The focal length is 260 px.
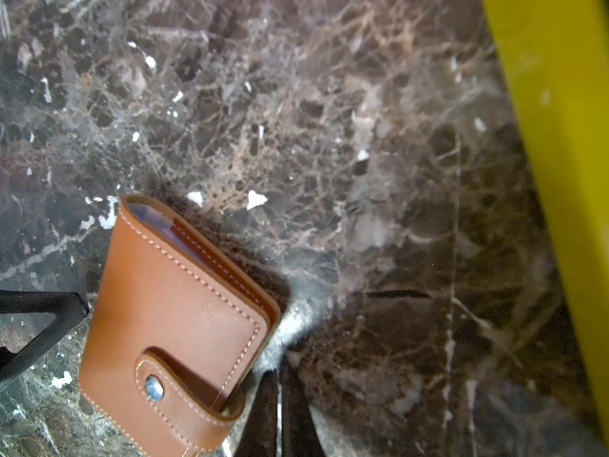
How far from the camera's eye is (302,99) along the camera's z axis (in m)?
0.08

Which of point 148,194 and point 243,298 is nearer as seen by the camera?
point 243,298

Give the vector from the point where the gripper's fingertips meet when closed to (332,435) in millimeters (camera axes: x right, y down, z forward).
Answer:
(21, 18, 2)

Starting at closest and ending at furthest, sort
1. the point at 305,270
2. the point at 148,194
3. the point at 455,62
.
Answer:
1. the point at 455,62
2. the point at 305,270
3. the point at 148,194

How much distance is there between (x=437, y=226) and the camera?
7.5 cm

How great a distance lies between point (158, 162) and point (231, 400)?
98 millimetres

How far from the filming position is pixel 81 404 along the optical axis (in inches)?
6.14

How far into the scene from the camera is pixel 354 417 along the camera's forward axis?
0.09 meters

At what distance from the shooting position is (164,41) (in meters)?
0.10

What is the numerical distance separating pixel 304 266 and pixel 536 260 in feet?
0.20

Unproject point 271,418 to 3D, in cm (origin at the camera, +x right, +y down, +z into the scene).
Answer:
(-0.9, 4.9, 6.8)

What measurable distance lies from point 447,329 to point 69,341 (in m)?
0.21

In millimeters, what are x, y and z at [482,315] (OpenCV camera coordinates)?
(47, 22, 74)

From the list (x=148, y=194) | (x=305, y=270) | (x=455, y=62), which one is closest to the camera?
(x=455, y=62)

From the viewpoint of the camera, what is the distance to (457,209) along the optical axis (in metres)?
0.07

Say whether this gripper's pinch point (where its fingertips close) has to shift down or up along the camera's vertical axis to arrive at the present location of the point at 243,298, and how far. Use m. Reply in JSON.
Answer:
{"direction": "up", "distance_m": 0.031}

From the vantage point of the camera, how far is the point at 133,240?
88 mm

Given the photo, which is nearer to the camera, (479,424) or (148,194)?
(479,424)

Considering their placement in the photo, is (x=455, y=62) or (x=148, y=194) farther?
(x=148, y=194)

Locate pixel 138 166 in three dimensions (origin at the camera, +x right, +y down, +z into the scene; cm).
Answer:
(-7.6, -2.6, 11.0)

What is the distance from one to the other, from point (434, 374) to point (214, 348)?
0.234 feet

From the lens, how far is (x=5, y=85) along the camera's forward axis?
5.45 inches

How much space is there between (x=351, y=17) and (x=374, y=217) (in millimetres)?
53

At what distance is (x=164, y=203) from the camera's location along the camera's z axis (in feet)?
0.35

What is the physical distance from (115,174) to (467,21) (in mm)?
140

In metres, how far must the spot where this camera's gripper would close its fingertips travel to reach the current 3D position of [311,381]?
0.01

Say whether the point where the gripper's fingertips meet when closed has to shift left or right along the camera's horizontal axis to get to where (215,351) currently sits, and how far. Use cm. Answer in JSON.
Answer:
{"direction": "left", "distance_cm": 2.1}
